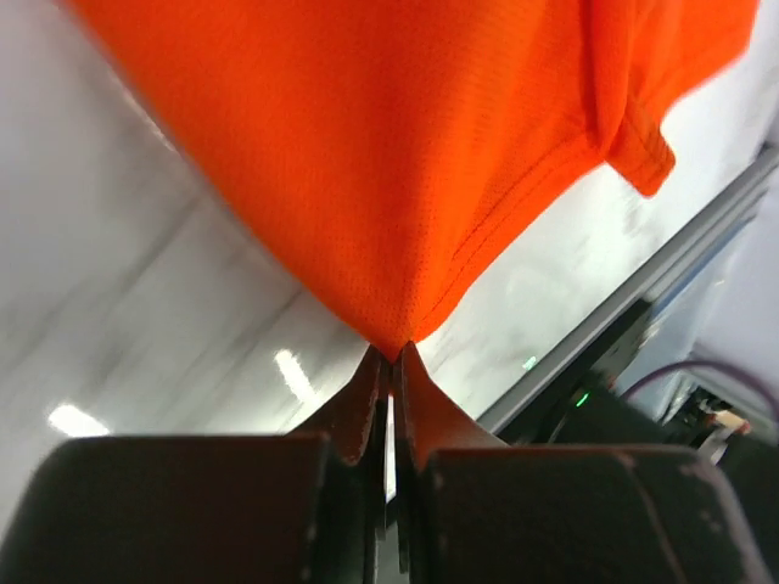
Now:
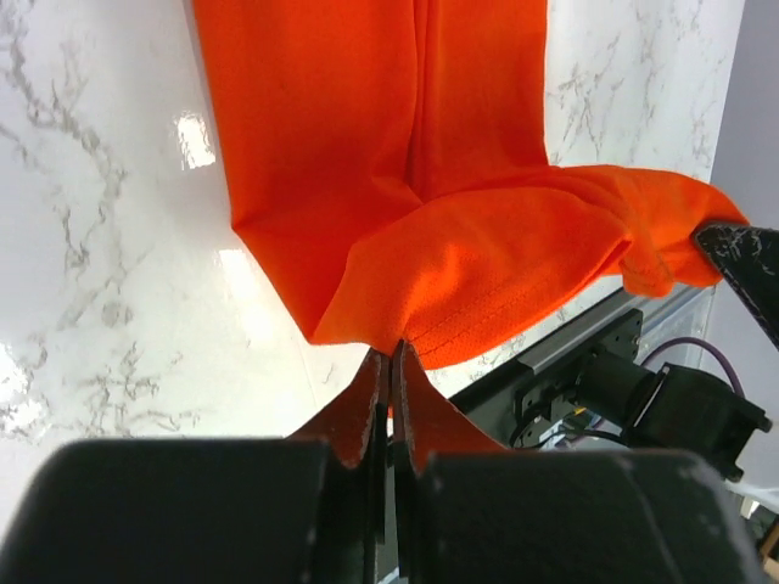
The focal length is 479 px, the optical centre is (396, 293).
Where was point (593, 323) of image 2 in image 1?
[591, 336]
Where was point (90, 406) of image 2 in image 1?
out of view
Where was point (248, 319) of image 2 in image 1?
out of view
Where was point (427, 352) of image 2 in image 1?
moved
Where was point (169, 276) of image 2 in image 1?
out of view
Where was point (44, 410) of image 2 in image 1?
out of view
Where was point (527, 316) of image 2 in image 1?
moved
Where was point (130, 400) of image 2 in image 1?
out of view
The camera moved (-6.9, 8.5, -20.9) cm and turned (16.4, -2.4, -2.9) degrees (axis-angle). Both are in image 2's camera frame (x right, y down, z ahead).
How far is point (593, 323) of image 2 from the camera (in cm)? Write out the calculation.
In image 1: (591, 336)
Lens distortion: small
With the camera's turn undone = (591, 336) rotated by (-16.4, 2.4, 2.9) degrees = (624, 496)
Shift in y = 496 − 323 = 173 px
Pixels from centre = 496 − 293 = 203 px
Depth = (focal length × move down − pixels from centre × move ahead) ÷ shift = (479 × 8.5 − 203 × (-20.9)) ÷ 173 = (4071.5 − (-4242.7)) ÷ 173 = 8314.2 ÷ 173 = 48.1 cm
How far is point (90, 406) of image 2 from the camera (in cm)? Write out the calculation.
In image 1: out of view, so can't triangulate
Depth ≈ 22.3 cm
